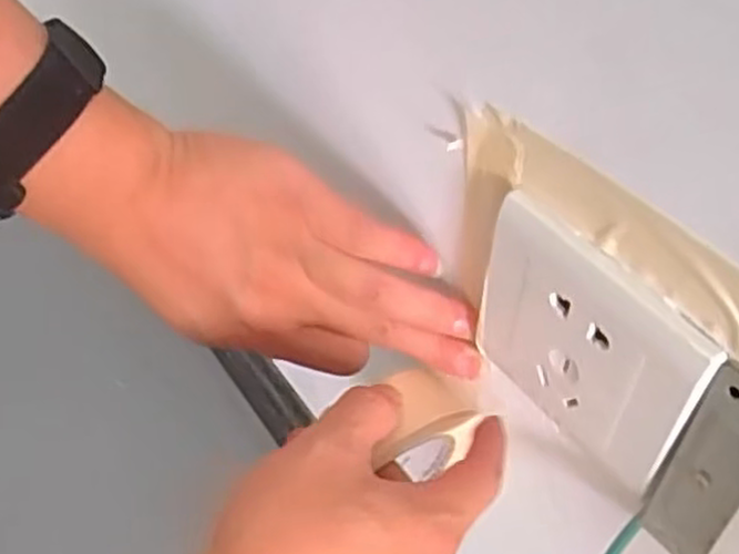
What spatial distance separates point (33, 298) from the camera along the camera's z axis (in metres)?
1.003

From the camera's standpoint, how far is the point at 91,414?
3.360ft

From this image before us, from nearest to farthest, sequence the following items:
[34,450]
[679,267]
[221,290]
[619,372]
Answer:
[679,267], [619,372], [221,290], [34,450]

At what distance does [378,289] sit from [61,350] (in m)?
0.803

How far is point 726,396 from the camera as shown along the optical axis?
0.238 m

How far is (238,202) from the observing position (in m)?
0.308

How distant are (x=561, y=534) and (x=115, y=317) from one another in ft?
2.287

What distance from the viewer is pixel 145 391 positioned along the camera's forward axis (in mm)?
1034

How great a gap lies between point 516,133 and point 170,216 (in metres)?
0.128

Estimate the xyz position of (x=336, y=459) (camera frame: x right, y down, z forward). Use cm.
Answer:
(-1.1, 5.8, 26.6)

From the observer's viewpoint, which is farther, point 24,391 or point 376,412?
point 24,391

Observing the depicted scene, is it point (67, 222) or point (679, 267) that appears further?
point (67, 222)

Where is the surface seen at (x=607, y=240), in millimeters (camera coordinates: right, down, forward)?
(72, -11, 256)

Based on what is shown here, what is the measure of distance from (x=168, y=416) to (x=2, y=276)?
0.264m

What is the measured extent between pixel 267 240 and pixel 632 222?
133mm

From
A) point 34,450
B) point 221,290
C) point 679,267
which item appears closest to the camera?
point 679,267

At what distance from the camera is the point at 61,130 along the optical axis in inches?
10.69

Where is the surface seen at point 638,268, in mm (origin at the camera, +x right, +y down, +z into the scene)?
(80, -2, 250)

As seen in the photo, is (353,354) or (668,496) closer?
(668,496)

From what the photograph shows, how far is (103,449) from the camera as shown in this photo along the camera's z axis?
1.022m

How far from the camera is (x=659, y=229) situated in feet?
0.767

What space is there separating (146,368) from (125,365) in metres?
0.026

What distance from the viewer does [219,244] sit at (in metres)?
0.310
